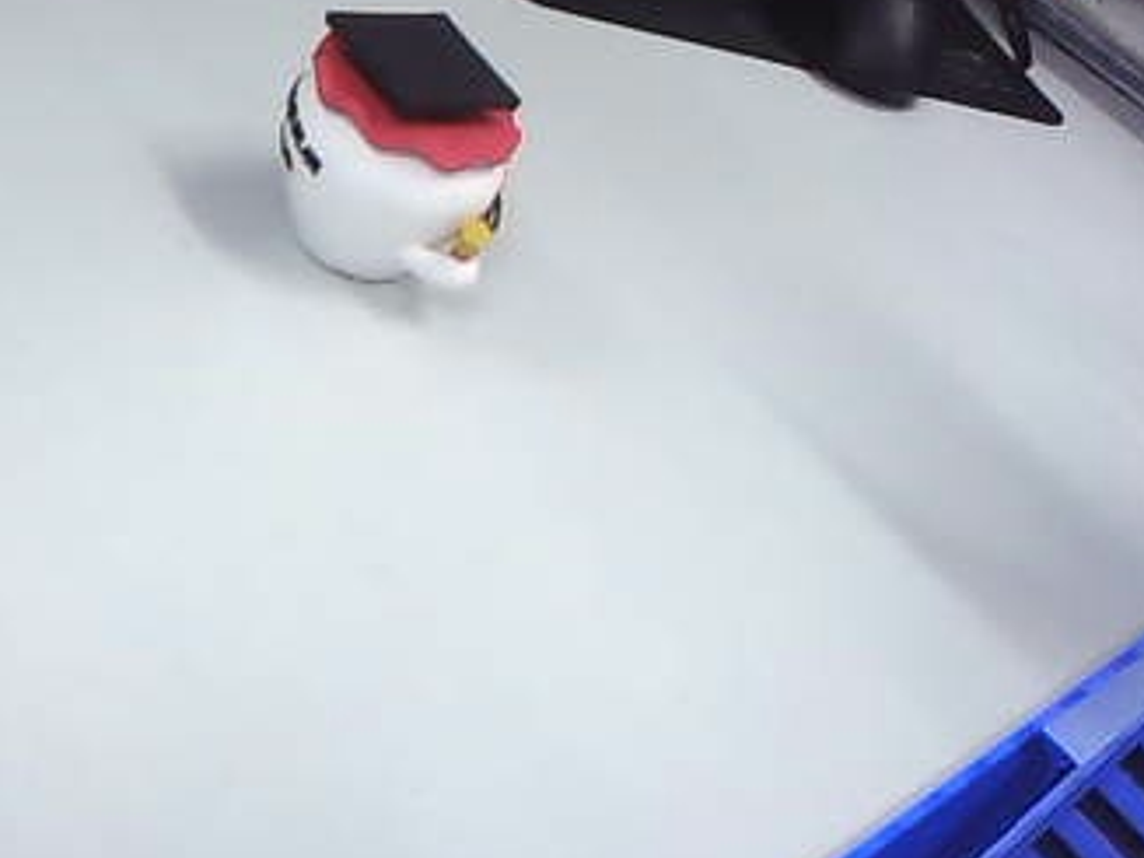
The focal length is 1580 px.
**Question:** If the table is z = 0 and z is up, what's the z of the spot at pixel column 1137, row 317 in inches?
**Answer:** 0.0 inches

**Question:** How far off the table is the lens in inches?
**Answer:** 8.5 inches

